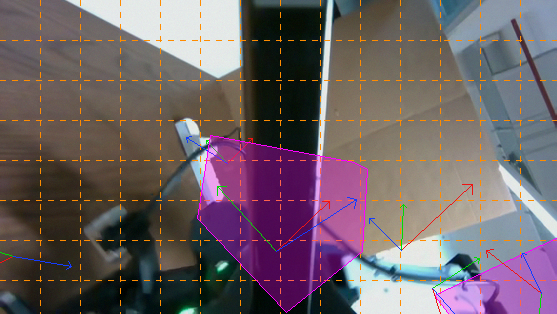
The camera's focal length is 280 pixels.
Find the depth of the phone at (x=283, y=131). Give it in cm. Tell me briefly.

The phone at (x=283, y=131) sits 4.9 cm from the camera.

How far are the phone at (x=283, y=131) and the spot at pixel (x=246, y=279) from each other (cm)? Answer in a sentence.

The Euclidean distance from the phone at (x=283, y=131) to the spot at pixel (x=246, y=279) measures 3.9 cm.

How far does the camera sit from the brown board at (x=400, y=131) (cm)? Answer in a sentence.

In camera coordinates, the brown board at (x=400, y=131) has a depth of 95.3 cm.

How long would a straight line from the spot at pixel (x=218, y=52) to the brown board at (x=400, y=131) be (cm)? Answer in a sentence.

The segment joining the spot at pixel (x=218, y=52) and the brown board at (x=400, y=131) has a length of 64.7 cm.

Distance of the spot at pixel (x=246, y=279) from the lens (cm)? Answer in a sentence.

The camera is separated from the spot at pixel (x=246, y=279) by 6.7 cm.

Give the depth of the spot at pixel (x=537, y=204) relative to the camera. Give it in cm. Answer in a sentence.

The camera sees the spot at pixel (x=537, y=204) at a depth of 248.1 cm.

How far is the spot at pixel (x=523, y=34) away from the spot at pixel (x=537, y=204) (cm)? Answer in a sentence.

distance from the spot at pixel (x=523, y=34) to the spot at pixel (x=537, y=204) is roughly 151.7 cm

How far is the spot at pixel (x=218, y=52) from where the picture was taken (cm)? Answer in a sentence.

The camera is separated from the spot at pixel (x=218, y=52) by 87.9 cm.

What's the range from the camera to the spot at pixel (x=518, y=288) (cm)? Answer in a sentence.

In camera coordinates, the spot at pixel (x=518, y=288) has a depth of 314.9 cm.

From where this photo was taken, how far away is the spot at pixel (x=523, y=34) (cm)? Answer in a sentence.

The distance between the lens and the spot at pixel (x=523, y=34) is 250.1 cm.

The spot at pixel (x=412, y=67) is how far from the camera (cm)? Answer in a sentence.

In camera coordinates, the spot at pixel (x=412, y=67) has a depth of 93.3 cm.

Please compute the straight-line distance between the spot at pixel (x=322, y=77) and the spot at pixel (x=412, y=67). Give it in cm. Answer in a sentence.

As the crow flies, the spot at pixel (x=322, y=77) to the spot at pixel (x=412, y=67) is 102.6 cm.

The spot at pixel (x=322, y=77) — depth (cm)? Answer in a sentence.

The z-distance from the camera to the spot at pixel (x=322, y=77) is 4.6 cm.

